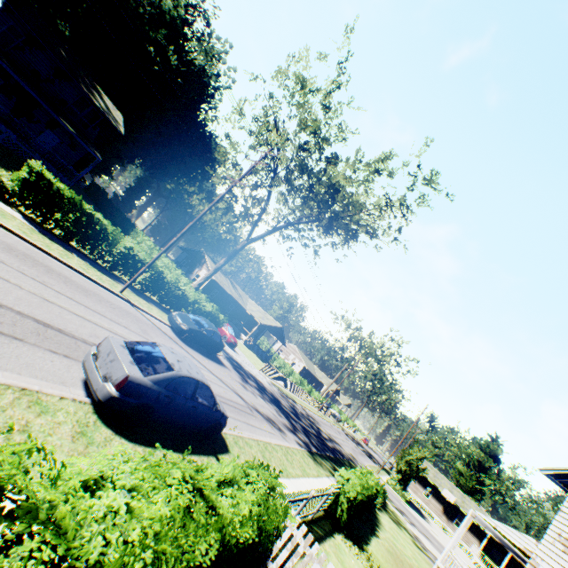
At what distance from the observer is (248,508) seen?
4.10 m

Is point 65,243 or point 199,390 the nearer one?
point 199,390

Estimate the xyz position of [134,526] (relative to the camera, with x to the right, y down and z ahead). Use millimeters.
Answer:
(-1318, 2140, 2504)

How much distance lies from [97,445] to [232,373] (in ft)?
51.7

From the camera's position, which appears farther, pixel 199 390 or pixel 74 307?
pixel 74 307

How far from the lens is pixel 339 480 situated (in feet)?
39.3

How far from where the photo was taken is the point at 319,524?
10477 mm

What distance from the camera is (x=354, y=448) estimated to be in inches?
1785

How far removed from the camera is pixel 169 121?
50750mm

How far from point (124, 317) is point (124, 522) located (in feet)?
38.3

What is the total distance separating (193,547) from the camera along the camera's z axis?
3.00 meters

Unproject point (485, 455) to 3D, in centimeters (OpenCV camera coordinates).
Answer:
(3920, 3348, 5538)

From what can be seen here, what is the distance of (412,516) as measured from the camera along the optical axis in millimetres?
31625

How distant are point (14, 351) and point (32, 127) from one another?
30660mm

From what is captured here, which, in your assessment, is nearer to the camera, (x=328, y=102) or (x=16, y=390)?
(x=16, y=390)

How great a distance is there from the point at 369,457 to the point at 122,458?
62.7 meters

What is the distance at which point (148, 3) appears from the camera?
42781 millimetres

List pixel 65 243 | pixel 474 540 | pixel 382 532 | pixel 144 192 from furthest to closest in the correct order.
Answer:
pixel 144 192 → pixel 474 540 → pixel 382 532 → pixel 65 243

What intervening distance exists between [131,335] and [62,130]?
89.6 ft

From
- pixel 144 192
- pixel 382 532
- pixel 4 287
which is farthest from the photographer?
pixel 144 192

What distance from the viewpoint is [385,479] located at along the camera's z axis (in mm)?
41469

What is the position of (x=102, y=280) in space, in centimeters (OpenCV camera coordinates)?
(-919, -16, 1438)

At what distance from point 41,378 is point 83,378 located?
1.13 m
